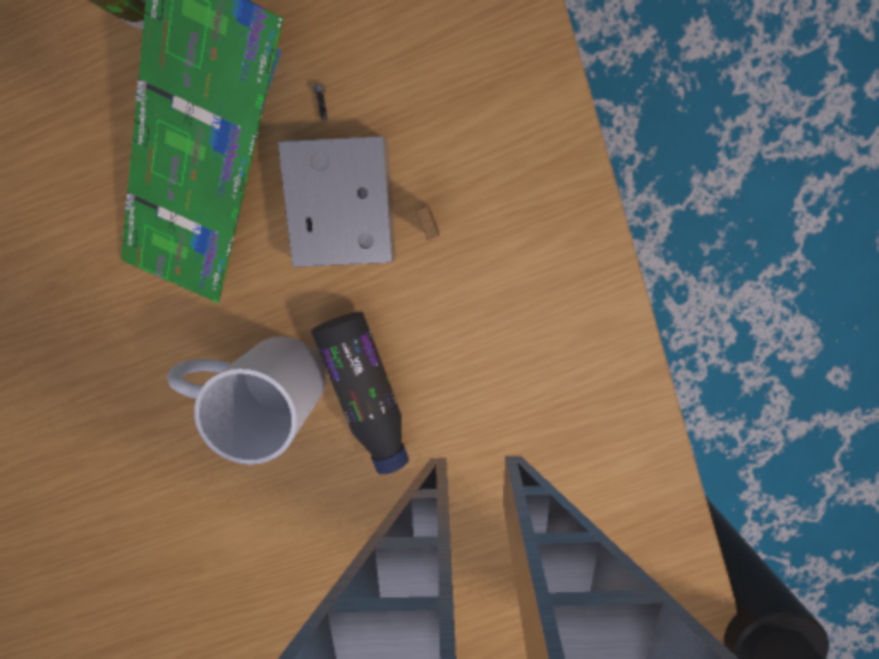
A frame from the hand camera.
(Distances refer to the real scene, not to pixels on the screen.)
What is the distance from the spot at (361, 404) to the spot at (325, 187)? 166 mm
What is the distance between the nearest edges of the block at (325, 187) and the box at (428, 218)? 21 mm
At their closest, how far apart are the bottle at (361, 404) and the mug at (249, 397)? 10 mm
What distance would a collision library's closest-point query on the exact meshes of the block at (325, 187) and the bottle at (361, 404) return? 40 mm
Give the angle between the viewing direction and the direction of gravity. 14°
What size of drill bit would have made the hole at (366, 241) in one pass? 12 mm
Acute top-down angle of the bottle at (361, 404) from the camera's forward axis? 21°
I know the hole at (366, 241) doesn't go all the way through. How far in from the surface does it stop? 8 mm
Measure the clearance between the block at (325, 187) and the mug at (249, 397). 65 mm
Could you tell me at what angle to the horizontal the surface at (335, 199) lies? 0°
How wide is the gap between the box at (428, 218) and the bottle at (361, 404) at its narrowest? 79 mm
